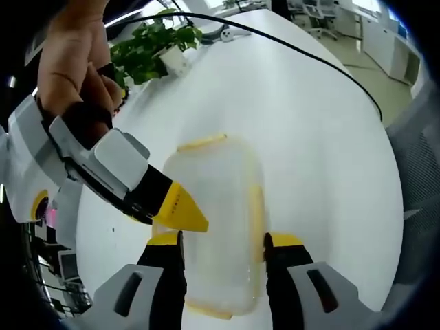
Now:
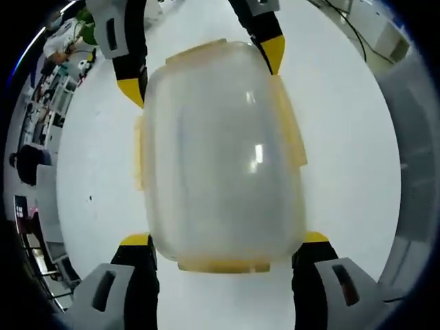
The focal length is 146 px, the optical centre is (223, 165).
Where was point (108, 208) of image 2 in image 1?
[128, 244]
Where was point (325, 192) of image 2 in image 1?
hidden
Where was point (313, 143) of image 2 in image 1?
[302, 225]
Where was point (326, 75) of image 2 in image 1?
[329, 148]
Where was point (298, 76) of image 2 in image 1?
[299, 154]
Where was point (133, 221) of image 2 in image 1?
hidden
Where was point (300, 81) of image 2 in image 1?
[301, 160]
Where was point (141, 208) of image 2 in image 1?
hidden
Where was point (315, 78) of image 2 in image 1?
[317, 154]
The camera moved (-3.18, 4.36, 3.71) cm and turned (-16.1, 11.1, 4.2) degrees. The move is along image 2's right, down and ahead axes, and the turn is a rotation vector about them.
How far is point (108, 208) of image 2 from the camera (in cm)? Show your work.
Match in image 1: (128, 244)
Lens distortion: too large to triangulate
Depth by eye ~ 19.7 cm
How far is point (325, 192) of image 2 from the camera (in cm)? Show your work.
Match in image 1: hidden, so can't triangulate
Depth by eye ~ 12.7 cm
